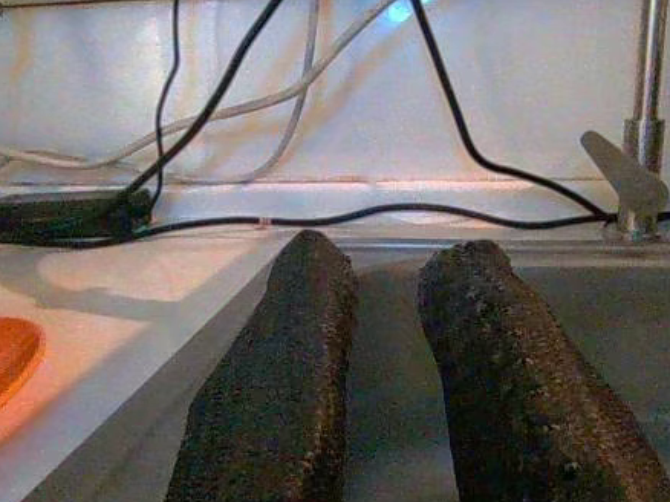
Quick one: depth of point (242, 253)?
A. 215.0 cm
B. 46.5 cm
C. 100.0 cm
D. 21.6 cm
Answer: B. 46.5 cm
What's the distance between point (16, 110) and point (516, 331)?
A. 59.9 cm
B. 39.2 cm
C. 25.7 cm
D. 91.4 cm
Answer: A. 59.9 cm
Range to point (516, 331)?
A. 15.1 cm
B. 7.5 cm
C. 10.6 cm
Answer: B. 7.5 cm
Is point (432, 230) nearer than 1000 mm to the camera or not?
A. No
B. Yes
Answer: B. Yes
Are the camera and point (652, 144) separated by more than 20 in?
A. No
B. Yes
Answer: A. No
